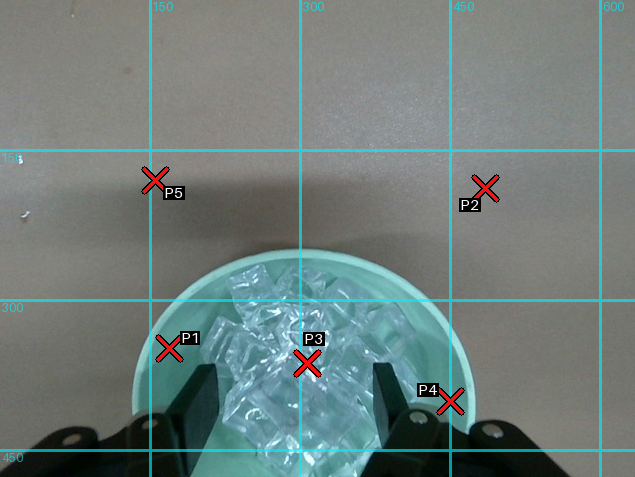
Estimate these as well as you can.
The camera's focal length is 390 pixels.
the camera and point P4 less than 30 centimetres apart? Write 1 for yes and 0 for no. 1
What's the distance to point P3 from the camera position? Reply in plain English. Roughly 17.8 centimetres from the viewpoint.
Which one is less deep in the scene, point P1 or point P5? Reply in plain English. Going with point P1.
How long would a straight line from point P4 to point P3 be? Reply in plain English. Just about 6.4 centimetres.
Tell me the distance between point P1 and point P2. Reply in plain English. That's roughly 16.3 centimetres.
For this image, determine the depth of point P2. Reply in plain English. Roughly 18.7 centimetres from the viewpoint.
